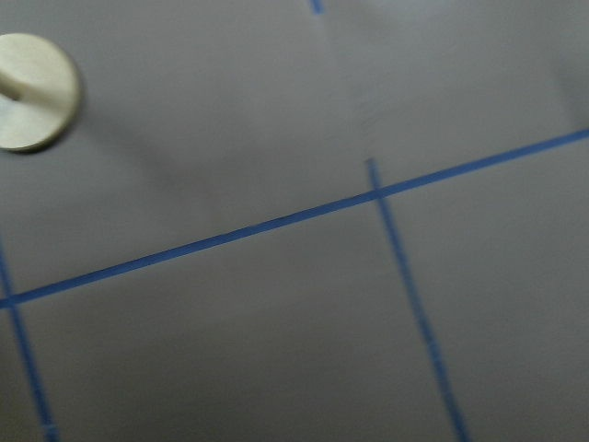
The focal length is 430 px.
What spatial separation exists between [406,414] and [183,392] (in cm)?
22.7

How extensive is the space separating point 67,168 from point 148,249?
120 mm

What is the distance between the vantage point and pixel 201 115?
45.1 cm

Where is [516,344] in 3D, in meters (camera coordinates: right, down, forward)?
(0.228, 0.125, 0.439)

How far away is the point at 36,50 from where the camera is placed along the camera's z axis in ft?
1.480

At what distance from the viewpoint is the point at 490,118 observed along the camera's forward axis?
1.493 feet

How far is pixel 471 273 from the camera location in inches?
17.48

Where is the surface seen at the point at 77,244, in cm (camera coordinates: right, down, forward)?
(-22.4, 2.2, 44.2)

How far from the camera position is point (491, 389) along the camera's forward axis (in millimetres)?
436

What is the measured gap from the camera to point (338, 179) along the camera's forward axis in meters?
0.449

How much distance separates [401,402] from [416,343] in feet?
0.200

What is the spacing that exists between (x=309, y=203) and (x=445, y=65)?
0.208 meters

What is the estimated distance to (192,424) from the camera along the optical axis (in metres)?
0.431

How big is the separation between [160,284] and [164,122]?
0.169 m

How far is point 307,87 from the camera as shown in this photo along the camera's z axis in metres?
0.455

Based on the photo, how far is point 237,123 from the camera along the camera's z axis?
1.481ft

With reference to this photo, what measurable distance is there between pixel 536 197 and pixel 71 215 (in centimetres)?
48.6

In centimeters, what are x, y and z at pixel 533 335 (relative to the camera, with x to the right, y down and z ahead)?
(24.6, 11.5, 44.0)
